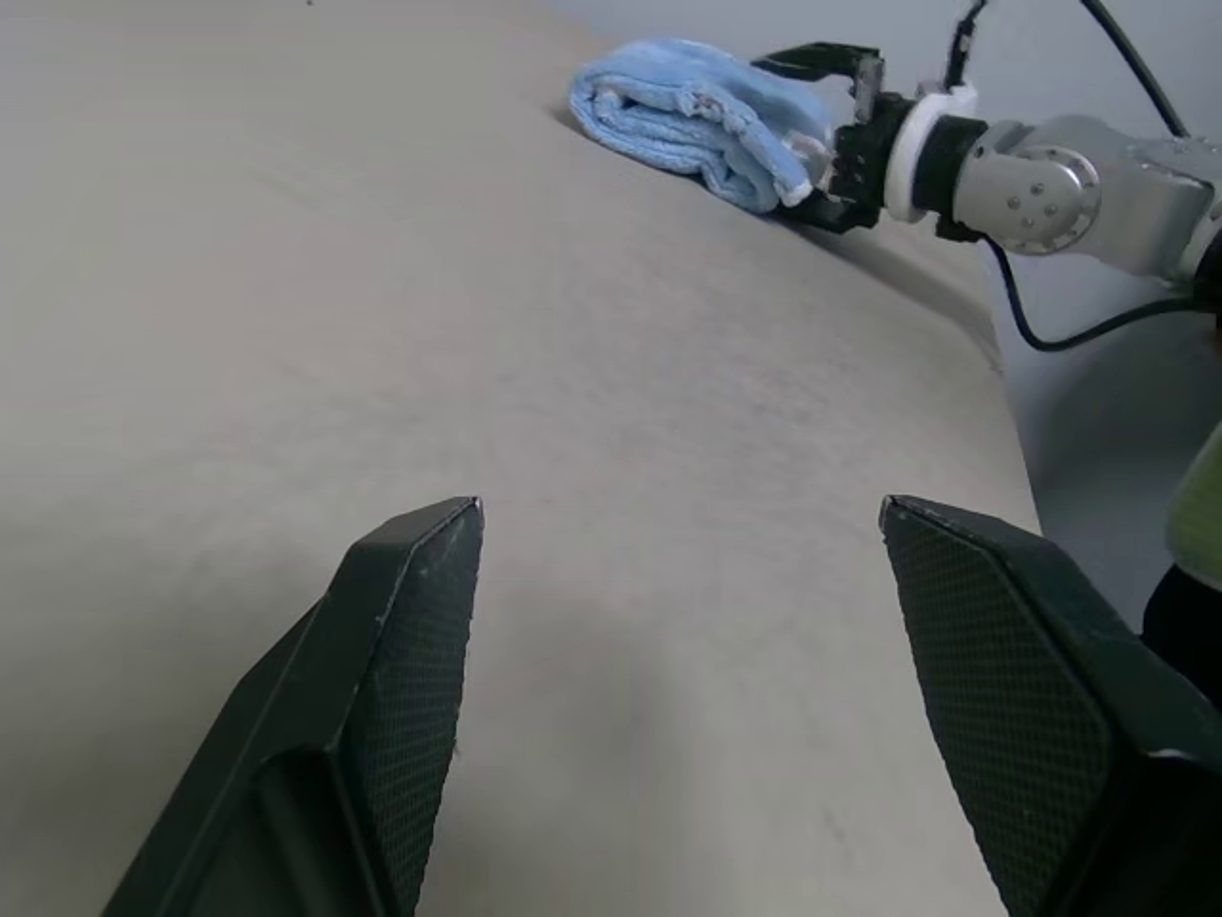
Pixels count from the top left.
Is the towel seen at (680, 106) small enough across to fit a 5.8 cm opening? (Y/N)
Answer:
N
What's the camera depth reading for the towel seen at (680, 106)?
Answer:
~43.7 cm
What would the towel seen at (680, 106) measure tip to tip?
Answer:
~15.5 cm
